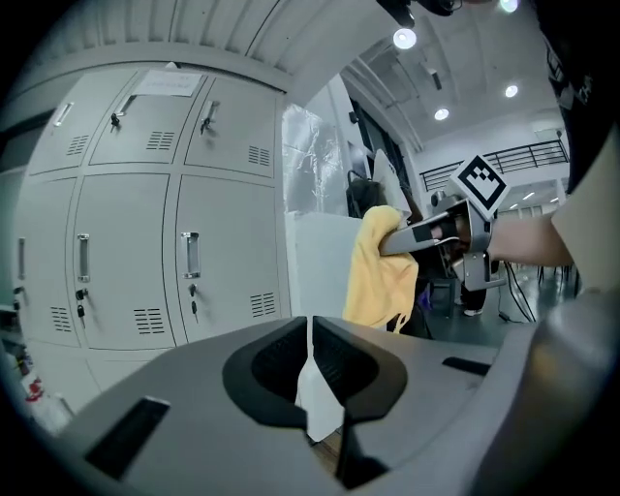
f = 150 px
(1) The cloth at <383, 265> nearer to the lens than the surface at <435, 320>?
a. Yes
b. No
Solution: a.
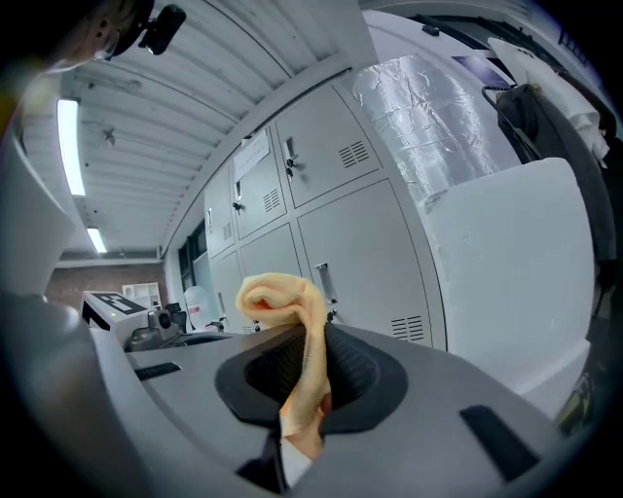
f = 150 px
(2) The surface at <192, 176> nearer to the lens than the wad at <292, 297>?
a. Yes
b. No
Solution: b.
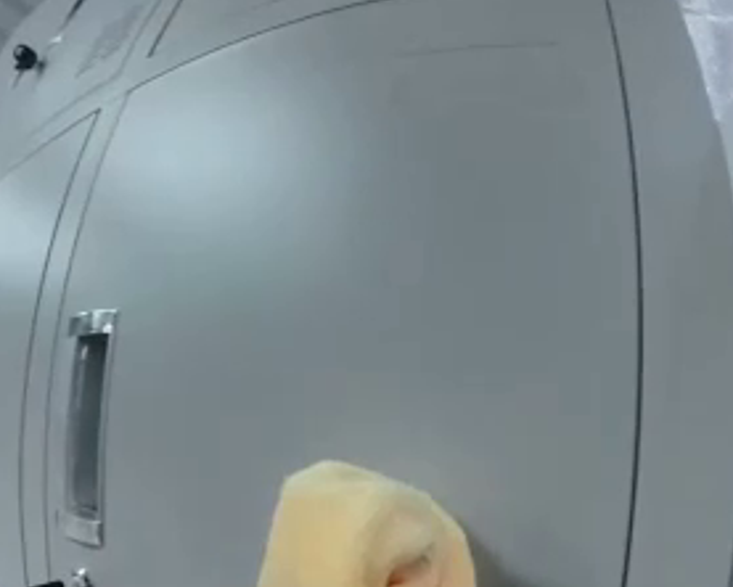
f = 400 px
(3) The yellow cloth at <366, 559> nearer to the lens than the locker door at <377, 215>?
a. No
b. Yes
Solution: b.
